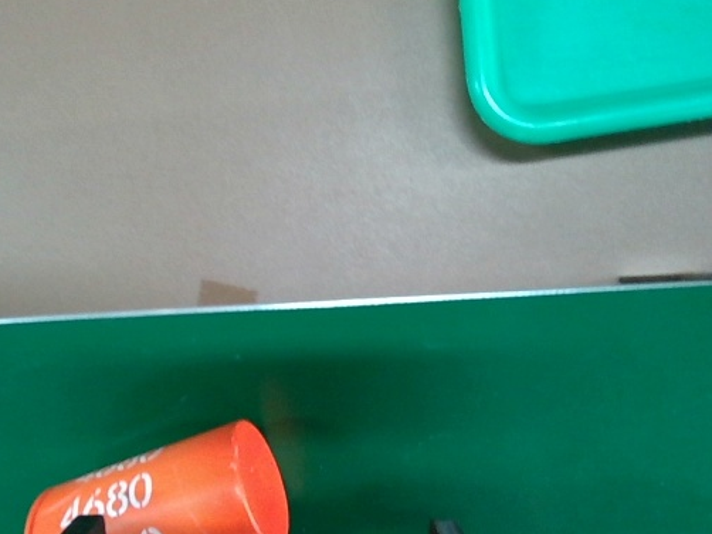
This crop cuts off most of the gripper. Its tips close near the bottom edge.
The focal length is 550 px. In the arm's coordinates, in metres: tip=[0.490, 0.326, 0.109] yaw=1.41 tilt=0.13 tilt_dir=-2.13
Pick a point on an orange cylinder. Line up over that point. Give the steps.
Orange cylinder: at (158, 516)
Where the gripper would land: (280, 514)
Offset right in the image ≈ -0.036 m
Offset up in the image ≈ 0.002 m
Image right, in the arm's axes = (cos(yaw), sin(yaw)) = (cos(1.41), sin(1.41)) = (0.160, 0.987)
Image up, in the arm's axes = (-sin(yaw), cos(yaw)) = (-0.987, 0.160)
Move = offset right × image right + offset up × image up = -0.036 × (0.160, 0.987) + 0.002 × (-0.987, 0.160) = (-0.008, -0.035) m
Goal = tip + move = (0.490, 0.326) + (-0.008, -0.035) = (0.482, 0.291) m
Length of the move = √((-0.008)² + (-0.035)²) = 0.036 m
Lined up to begin with (within 0.02 m)? 0.036 ≥ 0.02, so no
